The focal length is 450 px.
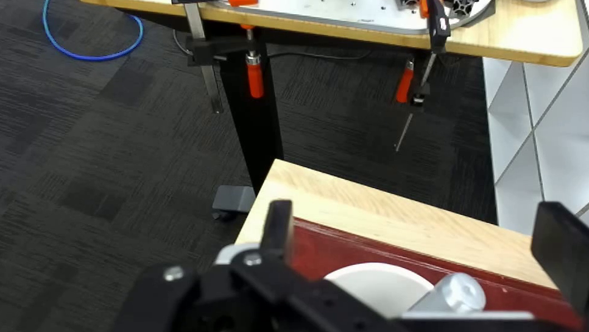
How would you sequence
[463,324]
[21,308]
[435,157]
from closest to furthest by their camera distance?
[463,324] → [21,308] → [435,157]

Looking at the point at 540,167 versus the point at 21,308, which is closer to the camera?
the point at 540,167

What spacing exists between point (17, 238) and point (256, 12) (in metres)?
1.12

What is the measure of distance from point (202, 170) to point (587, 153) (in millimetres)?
1045

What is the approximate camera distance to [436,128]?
147.6 centimetres

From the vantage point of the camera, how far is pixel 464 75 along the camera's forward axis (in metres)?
1.59

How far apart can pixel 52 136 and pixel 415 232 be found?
1.45 metres

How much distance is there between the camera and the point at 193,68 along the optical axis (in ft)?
5.40

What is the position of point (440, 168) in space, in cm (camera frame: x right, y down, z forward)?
(46.8, 0.7, 140.2)

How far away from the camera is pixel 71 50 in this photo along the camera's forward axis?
5.632 feet

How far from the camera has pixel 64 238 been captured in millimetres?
1335

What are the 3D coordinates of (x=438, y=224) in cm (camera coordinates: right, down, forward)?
(12.6, 5.2, 38.1)

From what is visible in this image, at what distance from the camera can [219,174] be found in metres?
1.42

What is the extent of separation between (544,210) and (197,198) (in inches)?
50.87

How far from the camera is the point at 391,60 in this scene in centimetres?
163.4

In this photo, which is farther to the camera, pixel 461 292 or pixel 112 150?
pixel 112 150

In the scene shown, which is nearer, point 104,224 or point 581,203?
point 581,203

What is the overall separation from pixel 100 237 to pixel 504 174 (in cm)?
119.4

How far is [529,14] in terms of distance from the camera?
1.907 ft

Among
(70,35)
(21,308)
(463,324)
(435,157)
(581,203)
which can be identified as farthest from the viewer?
(70,35)

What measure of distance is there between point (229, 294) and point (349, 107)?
57.18 inches

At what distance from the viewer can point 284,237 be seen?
130 mm

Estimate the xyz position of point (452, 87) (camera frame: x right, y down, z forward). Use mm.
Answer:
(564, -280, 1560)
